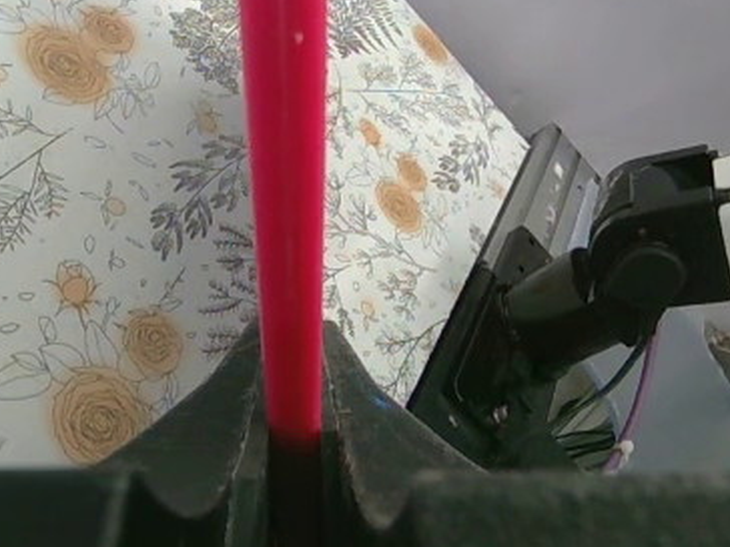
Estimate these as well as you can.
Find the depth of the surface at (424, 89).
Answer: About 60.1 centimetres.
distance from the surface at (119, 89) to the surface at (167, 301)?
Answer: Somewhere around 11.4 centimetres.
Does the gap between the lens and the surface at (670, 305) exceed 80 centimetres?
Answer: No
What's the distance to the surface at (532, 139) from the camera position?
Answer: Looks like 74.3 centimetres.
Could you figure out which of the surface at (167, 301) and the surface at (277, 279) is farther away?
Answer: The surface at (167, 301) is the more distant one.
